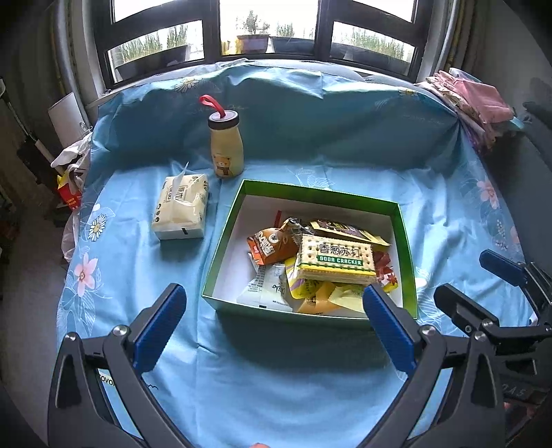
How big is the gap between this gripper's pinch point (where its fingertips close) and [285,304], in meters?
0.160

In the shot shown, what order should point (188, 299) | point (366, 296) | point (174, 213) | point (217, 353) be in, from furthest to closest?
point (174, 213)
point (188, 299)
point (217, 353)
point (366, 296)

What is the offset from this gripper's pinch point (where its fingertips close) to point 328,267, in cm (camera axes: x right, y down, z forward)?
(6.3, 1.7, 11.9)

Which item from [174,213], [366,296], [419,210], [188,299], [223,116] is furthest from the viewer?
[419,210]

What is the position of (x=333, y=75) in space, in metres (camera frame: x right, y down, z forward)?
(0.155, -0.417, 0.464)

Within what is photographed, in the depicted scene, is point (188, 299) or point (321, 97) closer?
point (188, 299)

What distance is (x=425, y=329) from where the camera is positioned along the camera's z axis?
6.2cm

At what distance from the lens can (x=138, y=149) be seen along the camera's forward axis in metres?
0.479

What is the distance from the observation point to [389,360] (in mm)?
228

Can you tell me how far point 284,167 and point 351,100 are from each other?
0.254 meters

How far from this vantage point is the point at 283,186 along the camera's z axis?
0.340 metres

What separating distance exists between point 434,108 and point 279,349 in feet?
2.481

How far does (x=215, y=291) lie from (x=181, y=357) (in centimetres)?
11.5

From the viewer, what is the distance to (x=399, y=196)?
1.392ft

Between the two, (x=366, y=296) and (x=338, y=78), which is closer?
(x=366, y=296)

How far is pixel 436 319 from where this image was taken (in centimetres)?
25.8

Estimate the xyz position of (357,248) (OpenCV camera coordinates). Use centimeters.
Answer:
(10.9, 3.1, 27.0)

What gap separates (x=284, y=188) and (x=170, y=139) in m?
0.360

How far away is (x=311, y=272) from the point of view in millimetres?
250

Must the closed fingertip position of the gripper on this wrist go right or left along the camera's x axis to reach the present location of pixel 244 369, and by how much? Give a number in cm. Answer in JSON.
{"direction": "left", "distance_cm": 4.3}

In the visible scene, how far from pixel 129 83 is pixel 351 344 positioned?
4.856 ft

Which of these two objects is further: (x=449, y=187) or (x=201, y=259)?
(x=449, y=187)

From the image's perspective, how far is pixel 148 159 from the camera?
481 mm

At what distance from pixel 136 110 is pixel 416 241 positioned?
75.7cm

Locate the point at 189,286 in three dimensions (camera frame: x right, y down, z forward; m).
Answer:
(-0.137, 0.094, 0.299)

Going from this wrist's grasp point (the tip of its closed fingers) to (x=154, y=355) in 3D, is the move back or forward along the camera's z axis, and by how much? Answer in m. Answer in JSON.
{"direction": "back", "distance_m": 0.062}

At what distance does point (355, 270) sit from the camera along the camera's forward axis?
0.819ft
